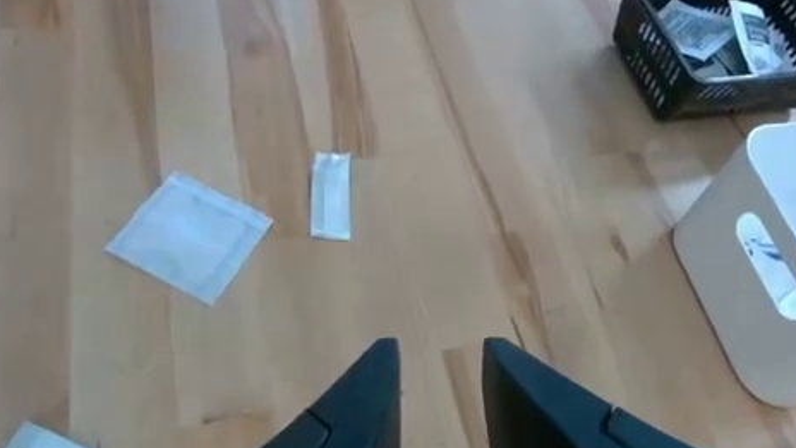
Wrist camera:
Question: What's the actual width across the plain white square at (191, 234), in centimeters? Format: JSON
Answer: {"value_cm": 6.5}

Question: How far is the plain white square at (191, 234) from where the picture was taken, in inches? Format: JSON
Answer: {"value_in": 11.8}

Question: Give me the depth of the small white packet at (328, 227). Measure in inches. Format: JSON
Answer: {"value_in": 12.3}

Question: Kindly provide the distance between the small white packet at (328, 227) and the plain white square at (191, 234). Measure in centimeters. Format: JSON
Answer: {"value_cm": 7.3}

